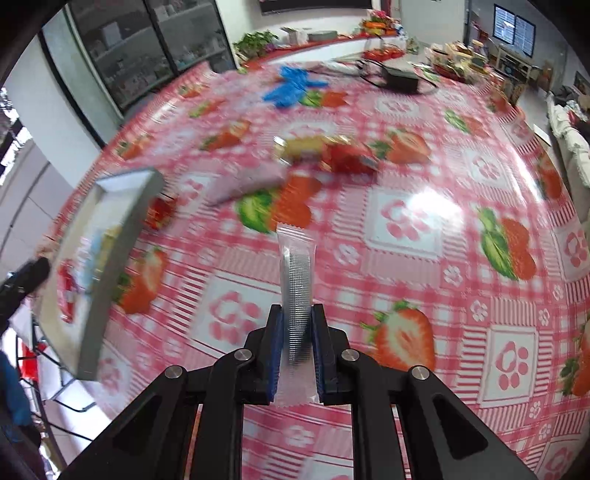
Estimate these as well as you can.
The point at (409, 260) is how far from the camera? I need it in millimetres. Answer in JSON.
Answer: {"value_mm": 174}
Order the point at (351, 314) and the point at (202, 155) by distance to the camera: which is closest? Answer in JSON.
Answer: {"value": "point at (351, 314)"}
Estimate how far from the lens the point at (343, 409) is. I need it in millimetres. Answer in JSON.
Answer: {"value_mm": 130}
